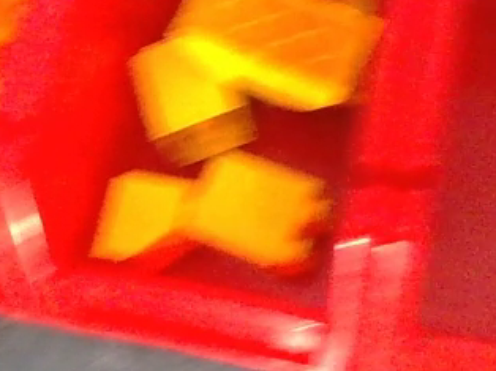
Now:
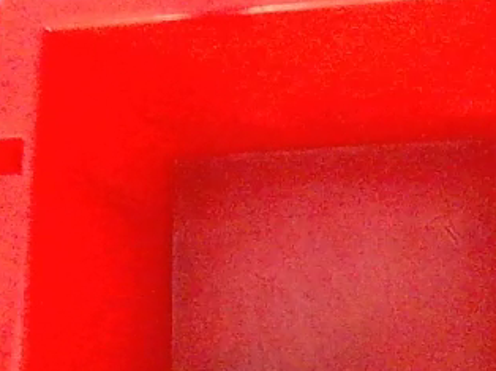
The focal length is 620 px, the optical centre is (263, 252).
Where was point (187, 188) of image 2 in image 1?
[469, 17]
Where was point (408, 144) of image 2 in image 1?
out of view
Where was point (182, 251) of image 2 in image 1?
[459, 58]
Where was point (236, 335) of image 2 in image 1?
[492, 118]
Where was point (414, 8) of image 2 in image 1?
out of view
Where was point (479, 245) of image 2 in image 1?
out of view
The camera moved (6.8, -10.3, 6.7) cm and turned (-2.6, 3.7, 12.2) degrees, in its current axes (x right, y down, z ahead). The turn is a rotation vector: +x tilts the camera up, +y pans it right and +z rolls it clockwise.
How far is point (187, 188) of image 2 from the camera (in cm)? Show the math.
In image 1: (469, 17)
Lens distortion: small
Corrected for the turn = (469, 17) rotated by (2.6, -3.7, -12.2) degrees = (372, -46)
Shift in y = -46 - 188 = -234 px
Pixels from centre = -46 - 252 = -298 px
Depth = (focal length * move down - pixels from centre * move ahead) / shift = (620 * (-10.3) - (-298) * 6.7) / (-234) = (-6386 - (-1996.6)) / (-234) = -4389.4 / (-234) = 18.8 cm
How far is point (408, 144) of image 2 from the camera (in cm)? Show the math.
In image 1: out of view, so can't triangulate
Estimated depth ≈ 17.6 cm
